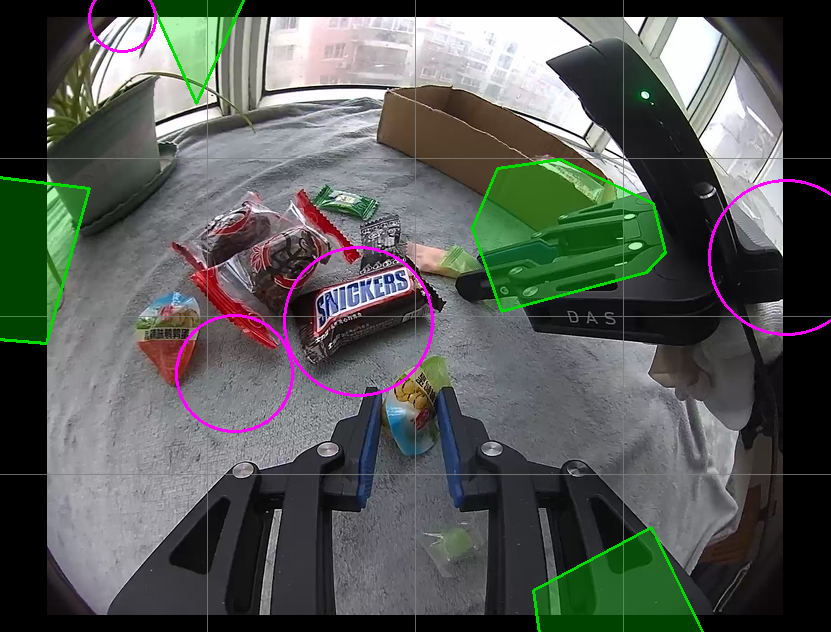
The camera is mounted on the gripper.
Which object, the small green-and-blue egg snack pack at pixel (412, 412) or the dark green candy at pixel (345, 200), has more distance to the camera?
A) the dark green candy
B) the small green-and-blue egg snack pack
A

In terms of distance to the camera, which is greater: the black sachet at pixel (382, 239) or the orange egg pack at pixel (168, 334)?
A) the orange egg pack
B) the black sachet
B

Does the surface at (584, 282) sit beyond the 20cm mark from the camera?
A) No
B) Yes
A

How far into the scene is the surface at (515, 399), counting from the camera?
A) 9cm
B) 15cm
B

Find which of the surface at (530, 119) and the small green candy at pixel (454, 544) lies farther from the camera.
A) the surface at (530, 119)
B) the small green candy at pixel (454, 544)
A

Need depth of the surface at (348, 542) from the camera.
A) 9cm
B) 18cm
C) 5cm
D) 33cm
A

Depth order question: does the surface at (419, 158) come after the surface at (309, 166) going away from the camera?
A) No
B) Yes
B

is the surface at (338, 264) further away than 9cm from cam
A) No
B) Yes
B

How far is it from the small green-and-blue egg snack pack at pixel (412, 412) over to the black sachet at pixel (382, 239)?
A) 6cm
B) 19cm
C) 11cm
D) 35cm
C

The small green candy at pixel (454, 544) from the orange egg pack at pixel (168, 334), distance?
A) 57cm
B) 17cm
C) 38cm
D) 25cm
B

